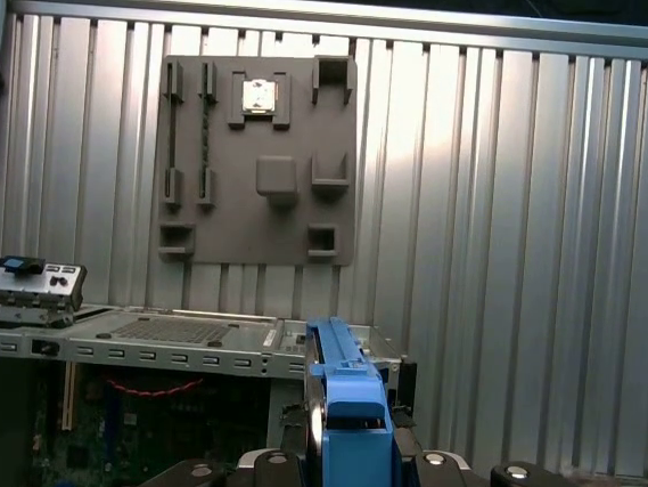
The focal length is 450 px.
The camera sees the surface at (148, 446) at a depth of 17.9 in.
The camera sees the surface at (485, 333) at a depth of 19.2 in.
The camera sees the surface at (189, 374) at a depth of 12.5 in.
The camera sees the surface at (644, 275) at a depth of 19.6 in.
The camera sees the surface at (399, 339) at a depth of 19.0 in.
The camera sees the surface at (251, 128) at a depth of 18.8 in.
